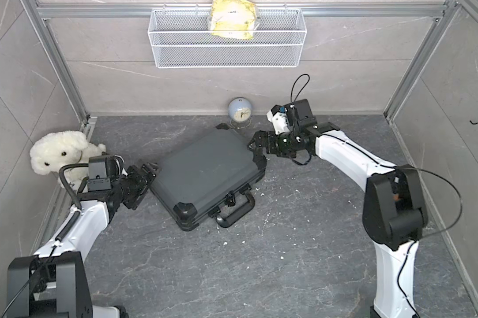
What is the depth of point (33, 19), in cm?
93.4
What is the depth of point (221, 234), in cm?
93.0
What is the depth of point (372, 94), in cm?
119.9
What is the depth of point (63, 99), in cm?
114.8
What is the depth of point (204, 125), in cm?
120.2
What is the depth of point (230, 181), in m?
0.933
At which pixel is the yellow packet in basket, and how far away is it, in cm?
(232, 18), 87.7 cm
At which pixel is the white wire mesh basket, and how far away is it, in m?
(174, 40), 0.906 m
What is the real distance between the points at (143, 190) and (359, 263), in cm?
61.4
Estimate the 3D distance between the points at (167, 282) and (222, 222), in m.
0.217
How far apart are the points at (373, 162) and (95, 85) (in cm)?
96.8
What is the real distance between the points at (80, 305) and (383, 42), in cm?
108.5
